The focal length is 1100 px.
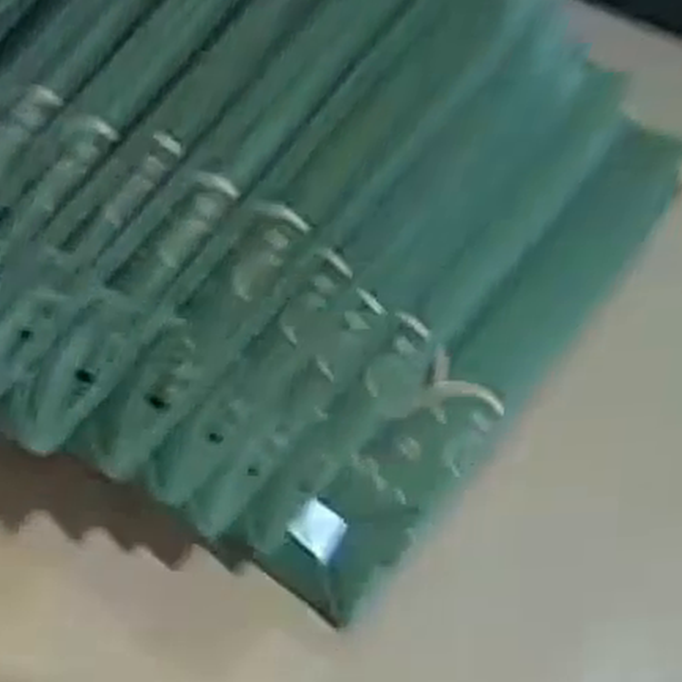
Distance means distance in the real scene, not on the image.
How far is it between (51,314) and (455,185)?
177mm

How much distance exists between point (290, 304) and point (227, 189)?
4.7cm

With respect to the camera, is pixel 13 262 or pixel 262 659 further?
pixel 262 659

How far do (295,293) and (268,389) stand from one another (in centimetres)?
3.6

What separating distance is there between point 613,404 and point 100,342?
0.31 m

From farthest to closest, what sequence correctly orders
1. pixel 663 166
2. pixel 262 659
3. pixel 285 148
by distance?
pixel 663 166
pixel 262 659
pixel 285 148

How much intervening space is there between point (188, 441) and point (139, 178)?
0.300ft

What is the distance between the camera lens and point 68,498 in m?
0.48

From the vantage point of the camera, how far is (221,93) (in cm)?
39.4

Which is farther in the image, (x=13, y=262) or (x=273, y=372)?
(x=273, y=372)

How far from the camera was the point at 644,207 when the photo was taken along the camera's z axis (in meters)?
0.52

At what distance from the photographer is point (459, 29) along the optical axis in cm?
42.6

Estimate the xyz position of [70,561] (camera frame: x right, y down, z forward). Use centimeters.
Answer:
(-11.7, 9.5, 46.7)

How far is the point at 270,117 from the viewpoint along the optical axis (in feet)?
1.29

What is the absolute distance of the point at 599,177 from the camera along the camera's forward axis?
1.661 ft

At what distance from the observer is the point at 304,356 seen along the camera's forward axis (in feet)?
1.34

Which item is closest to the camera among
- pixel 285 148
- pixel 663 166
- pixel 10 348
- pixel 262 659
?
pixel 10 348

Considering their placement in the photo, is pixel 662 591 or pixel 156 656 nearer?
pixel 156 656

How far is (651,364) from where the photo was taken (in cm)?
55.9

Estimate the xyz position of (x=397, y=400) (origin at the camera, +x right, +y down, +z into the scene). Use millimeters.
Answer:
(23, 25, 455)

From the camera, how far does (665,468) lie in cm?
53.6

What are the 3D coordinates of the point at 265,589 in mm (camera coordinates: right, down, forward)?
(-31, 103, 450)

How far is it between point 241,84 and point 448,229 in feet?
0.36
